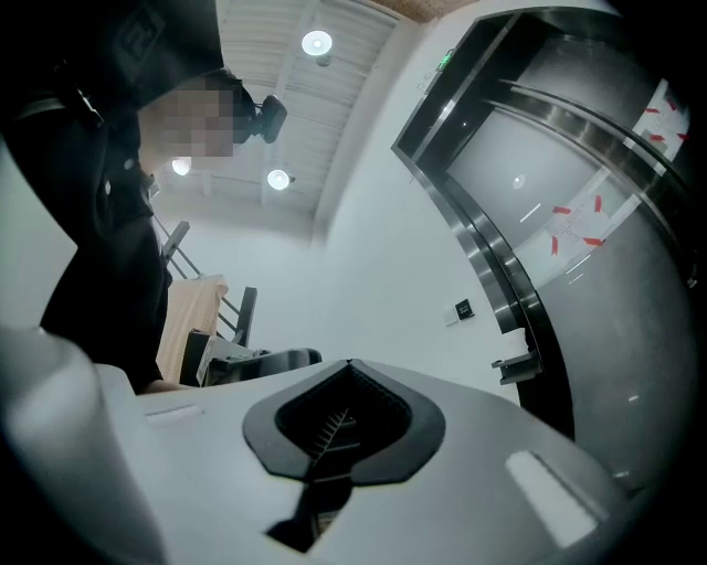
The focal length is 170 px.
> At what distance from the camera does the spot at <431, 231> appear?
~3.6 feet
> At what distance from the camera does the spot at <283, 304> appear?
~11.3 feet
> At what distance from the camera does the spot at <263, 164> appear?
~12.0 feet
> At what distance from the camera does the spot at <423, 287> appear?
~3.6 feet
> At what distance from the camera does the spot at <430, 162> appear?
~4.1 feet
> At what distance from the camera does the spot at <399, 255> appear?
~4.7 feet
